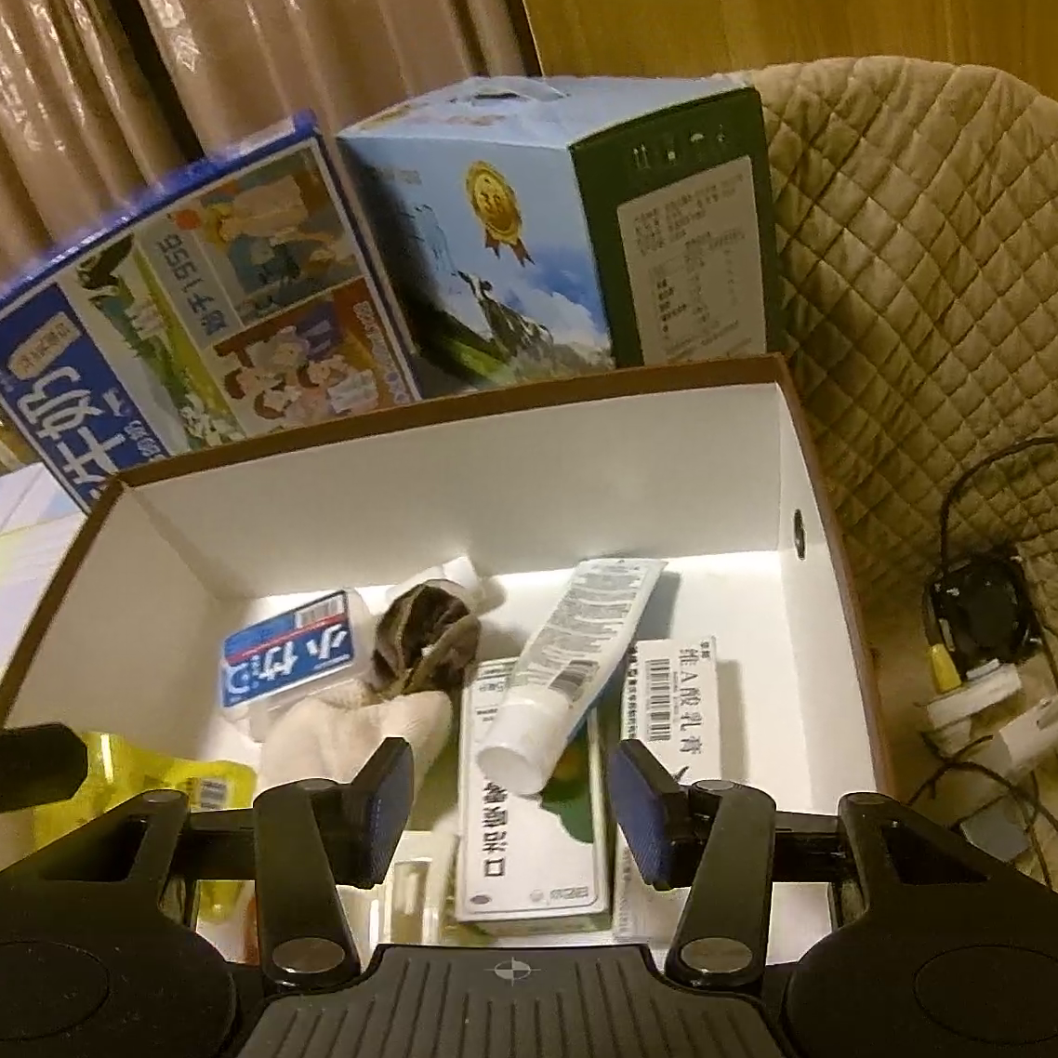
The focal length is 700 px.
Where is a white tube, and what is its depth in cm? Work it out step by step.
Pixel: (583, 640)
Edges: (529, 641), (603, 686)
Size in the image = √((603 − 529)² + (686 − 641)²) = 87 px
True size ≈ 3.6 cm
Distance from the camera = focal length × true size / size in the image = 700 × 3.6 / 87 = 29.0 cm
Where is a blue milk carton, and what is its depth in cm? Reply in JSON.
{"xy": [557, 228], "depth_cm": 28.2}
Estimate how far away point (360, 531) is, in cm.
35.3
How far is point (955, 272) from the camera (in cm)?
39.4
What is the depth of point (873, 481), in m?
0.53
